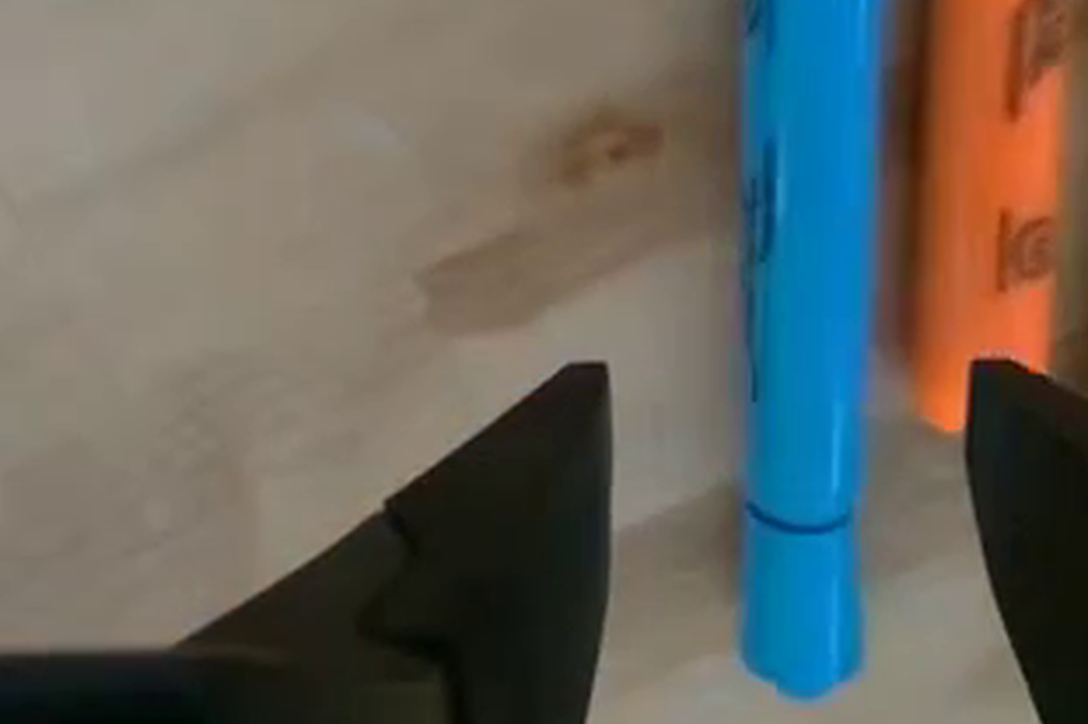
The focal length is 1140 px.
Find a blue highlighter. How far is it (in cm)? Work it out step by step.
Position in the image: (809, 229)
Edges: (743, 243), (876, 243)
Span in the image = 876 − 743 = 133 px
Physical span ≈ 1.8 cm
Depth = focal length × physical span / span in the image = 1140 × 1.8 / 133 = 15.4 cm
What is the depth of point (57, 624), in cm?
16.9
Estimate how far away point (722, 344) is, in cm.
16.7
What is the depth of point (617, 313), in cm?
16.4
